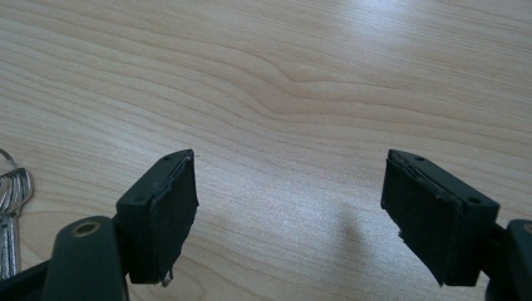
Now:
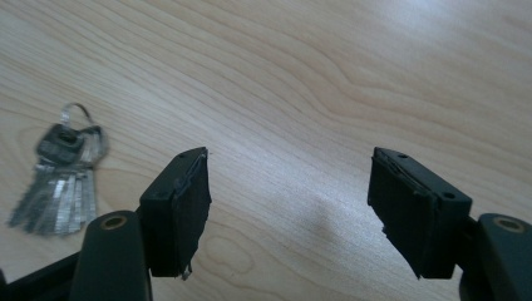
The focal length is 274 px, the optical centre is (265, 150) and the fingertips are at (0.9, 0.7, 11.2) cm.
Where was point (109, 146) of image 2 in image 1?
[36, 188]
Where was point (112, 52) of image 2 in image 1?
[39, 90]
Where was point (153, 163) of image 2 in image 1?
[86, 198]
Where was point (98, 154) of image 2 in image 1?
[21, 198]
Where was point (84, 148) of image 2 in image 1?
[3, 194]
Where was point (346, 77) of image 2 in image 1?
[287, 76]
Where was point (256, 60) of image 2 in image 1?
[191, 75]
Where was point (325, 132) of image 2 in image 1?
[270, 133]
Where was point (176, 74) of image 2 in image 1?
[108, 102]
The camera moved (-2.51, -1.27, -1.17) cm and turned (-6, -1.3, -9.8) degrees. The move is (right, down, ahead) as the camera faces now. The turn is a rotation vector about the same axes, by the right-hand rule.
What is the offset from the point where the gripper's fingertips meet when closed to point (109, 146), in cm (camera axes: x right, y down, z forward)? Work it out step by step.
Match in image 1: (36, 188)
Lens distortion: small
Without the rotation = (36, 188) rotated by (6, 1.3, 9.8) degrees = (46, 121)
Shift in x = 46 - 109 = -63 px
Pixels from centre = 46 - 265 = -219 px
Depth = (focal length * move right - pixels from centre * move ahead) / shift = (274 * (-2.51) - (-219) * (-1.17)) / (-63) = (-687.74 - 256.23) / (-63) = -943.97 / (-63) = 15.0 cm
Right of the camera = (x - centre x) * depth / focal length = (109 - 265) * 15.0 / 274 = -8.5 cm
Down from the camera = (y - centre y) * depth / focal length = (146 - 150) * 15.0 / 274 = -0.2 cm
From the fingertips = (right, down, depth) - fingertips = (-8.5, -0.2, 15.0) - (0.9, 0.7, 11.2) = (-9.4, -0.9, 3.8) cm
Would closing now pinch that exact spot? no
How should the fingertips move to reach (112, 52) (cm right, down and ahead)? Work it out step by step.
Match in image 1: (39, 90)
Lens distortion: small
Without the rotation = (39, 90) rotated by (6, 1.3, 9.8) degrees = (57, 22)
Shift in x = 57 - 112 = -55 px
Pixels from centre = 57 - 265 = -208 px
Depth = (focal length * move right - pixels from centre * move ahead) / shift = (274 * (-2.51) - (-208) * (-1.17)) / (-55) = (-687.74 - 243.36) / (-55) = -931.1 / (-55) = 16.9 cm
Right of the camera ~ -9.6 cm
Down from the camera ~ -6.1 cm
From the fingertips = (right, down, depth) - fingertips = (-9.6, -6.1, 16.9) - (0.9, 0.7, 11.2) = (-10.5, -6.8, 5.7) cm
Would closing now pinch that exact spot? no
